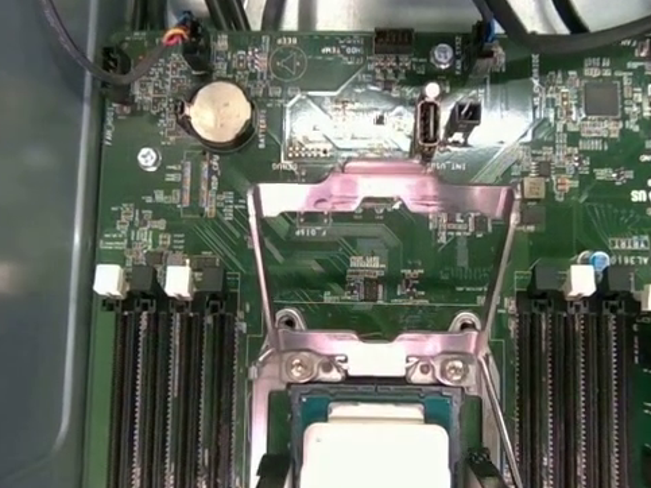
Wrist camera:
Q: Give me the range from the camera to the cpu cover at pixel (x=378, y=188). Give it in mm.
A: 169 millimetres
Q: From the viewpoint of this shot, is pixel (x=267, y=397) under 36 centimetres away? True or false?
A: True
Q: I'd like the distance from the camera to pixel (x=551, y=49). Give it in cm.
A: 16.2 centimetres
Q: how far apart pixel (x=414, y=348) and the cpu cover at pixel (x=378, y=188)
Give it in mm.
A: 51 millimetres
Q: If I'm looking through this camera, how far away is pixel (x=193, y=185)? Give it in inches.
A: 6.9 inches
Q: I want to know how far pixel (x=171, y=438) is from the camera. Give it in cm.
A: 16.5 centimetres
